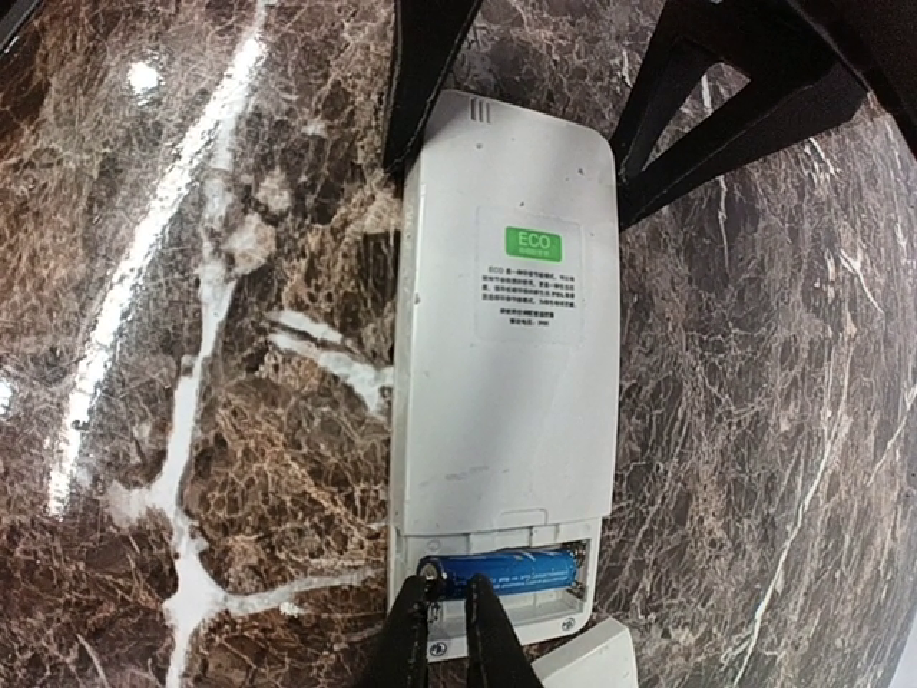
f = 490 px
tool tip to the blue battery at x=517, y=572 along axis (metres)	0.008
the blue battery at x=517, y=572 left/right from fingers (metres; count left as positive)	-0.016
